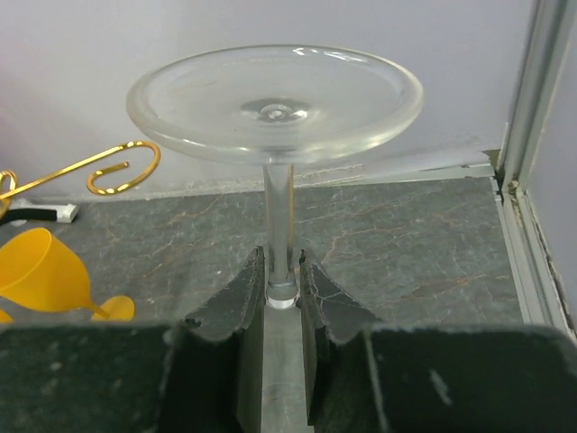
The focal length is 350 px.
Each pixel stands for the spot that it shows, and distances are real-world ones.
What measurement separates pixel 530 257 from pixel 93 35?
604mm

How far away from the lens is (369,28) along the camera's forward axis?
39.0 centimetres

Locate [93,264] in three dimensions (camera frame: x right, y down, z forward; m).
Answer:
(-0.335, 0.081, 0.600)

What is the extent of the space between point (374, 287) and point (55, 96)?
0.54m

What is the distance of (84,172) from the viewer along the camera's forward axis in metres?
0.67

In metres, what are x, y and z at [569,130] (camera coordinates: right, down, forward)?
(0.286, -0.089, 0.354)

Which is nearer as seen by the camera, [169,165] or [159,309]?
[159,309]

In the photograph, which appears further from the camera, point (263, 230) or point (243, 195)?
point (243, 195)

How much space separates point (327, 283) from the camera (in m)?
0.10

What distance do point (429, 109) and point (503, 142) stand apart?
4.73 inches

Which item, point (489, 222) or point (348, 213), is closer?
point (489, 222)

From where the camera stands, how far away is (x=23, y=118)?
0.58 metres

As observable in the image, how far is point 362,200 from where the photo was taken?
519 millimetres

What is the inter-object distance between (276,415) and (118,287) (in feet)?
1.08

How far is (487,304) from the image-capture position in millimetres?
374

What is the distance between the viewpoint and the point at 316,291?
95mm

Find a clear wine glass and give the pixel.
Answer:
(275, 101)

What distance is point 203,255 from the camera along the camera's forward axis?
54.0cm
